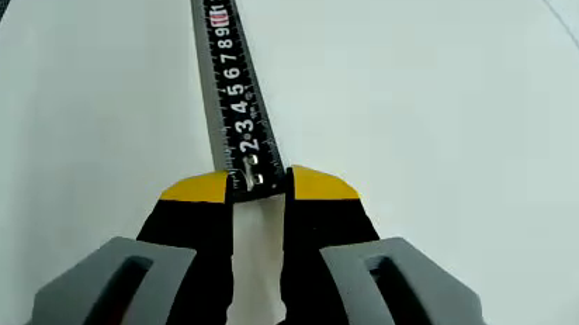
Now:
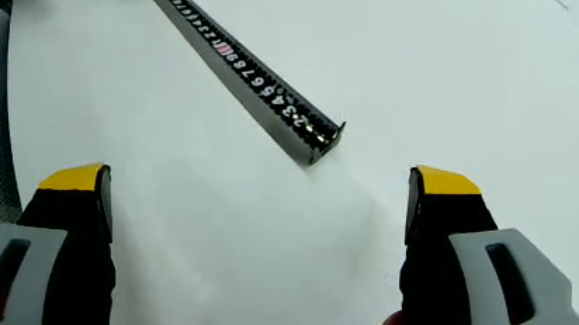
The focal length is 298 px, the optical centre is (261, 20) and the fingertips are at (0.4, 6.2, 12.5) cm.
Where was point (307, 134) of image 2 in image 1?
[246, 165]
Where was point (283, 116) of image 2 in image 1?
[232, 129]
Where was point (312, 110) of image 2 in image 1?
[269, 139]
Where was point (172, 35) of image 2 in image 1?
out of view
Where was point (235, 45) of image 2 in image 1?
[233, 18]
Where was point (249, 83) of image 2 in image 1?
[219, 72]
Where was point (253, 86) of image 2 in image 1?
[222, 77]
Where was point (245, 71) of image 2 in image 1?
[225, 54]
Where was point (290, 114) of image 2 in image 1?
[242, 131]
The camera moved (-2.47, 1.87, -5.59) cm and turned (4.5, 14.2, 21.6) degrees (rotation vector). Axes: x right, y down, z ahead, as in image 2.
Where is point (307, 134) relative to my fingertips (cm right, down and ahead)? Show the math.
Same point in image 1: (246, 165)
Lens distortion: too large to triangulate
Estimated depth ≈ 15.8 cm
Right of the camera ≈ 2.6 cm
Down from the camera ≈ 6.4 cm
From the fingertips = (right, down, depth) - fingertips = (2.6, 6.4, 15.8) - (0.4, 6.2, 12.5) = (2.2, 0.2, 3.3) cm
Between the fingers? no
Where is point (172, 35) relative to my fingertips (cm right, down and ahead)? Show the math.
Same point in image 1: out of view, so can't triangulate
Estimated depth ≈ 23.7 cm
Right of the camera ≈ -7.3 cm
Down from the camera ≈ 1.3 cm
From the fingertips = (right, down, depth) - fingertips = (-7.3, 1.3, 23.7) - (0.4, 6.2, 12.5) = (-7.7, -4.9, 11.2) cm
Between the fingers? no
